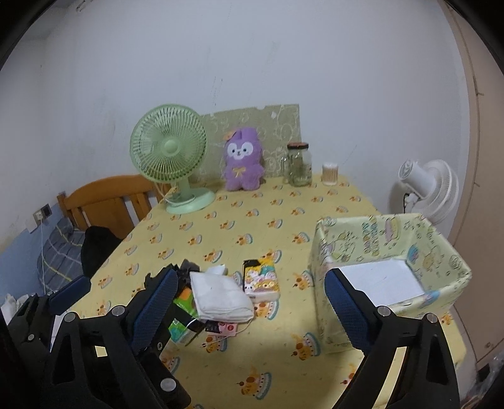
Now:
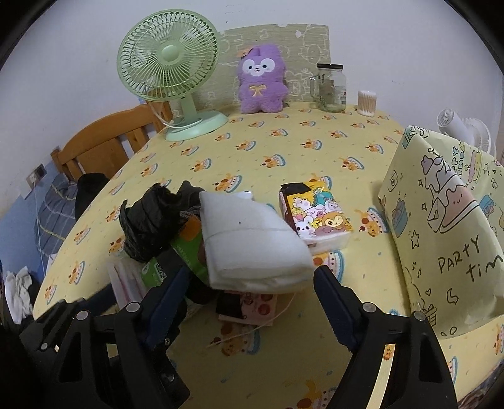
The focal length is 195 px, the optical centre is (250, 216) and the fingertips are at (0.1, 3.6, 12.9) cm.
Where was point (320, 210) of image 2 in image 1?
[262, 277]
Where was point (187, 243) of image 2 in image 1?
[184, 301]
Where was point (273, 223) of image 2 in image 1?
[229, 287]
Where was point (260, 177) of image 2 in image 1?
[234, 252]
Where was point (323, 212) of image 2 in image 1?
[262, 279]
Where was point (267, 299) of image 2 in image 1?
[231, 323]
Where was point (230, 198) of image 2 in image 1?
[206, 274]
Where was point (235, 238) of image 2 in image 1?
[208, 295]
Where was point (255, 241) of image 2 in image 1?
[218, 296]
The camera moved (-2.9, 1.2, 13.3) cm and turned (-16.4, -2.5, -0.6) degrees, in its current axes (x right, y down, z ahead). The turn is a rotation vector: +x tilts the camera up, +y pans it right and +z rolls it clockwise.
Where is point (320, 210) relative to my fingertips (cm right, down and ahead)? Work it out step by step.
Match in image 1: (262, 277)
Lens distortion: too large to triangulate
Estimated depth ≈ 16.4 cm
Right of the camera ≈ 6.2 cm
Down from the camera ≈ -0.6 cm
From the fingertips = (right, down, depth) − fingertips = (6.2, -0.6, 16.4) − (0.1, 3.6, 12.9) = (6.1, -4.2, 3.5) cm
Between the fingers? no
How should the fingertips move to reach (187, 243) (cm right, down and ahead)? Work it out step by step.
Match in image 1: (184, 301)
Lens distortion: too large to triangulate
Estimated depth ≈ 13.8 cm
Right of the camera ≈ -4.7 cm
Down from the camera ≈ 2.0 cm
From the fingertips = (right, down, depth) − fingertips = (-4.7, 2.0, 13.8) − (0.1, 3.6, 12.9) = (-4.8, -1.6, 0.9) cm
Between the fingers? maybe
